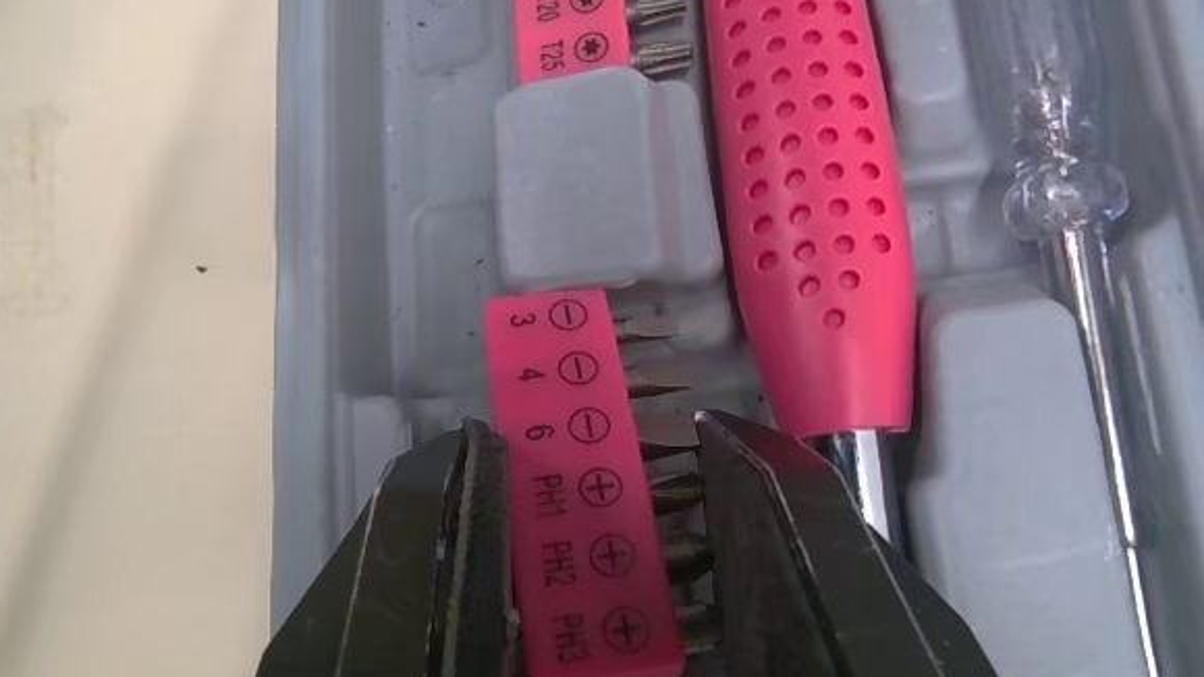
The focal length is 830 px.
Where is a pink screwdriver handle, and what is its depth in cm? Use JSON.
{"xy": [787, 152], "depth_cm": 10.3}
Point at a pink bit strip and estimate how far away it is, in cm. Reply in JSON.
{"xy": [582, 574], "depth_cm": 8.9}
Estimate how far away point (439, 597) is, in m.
0.06
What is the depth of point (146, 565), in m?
0.13
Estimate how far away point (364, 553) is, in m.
0.07
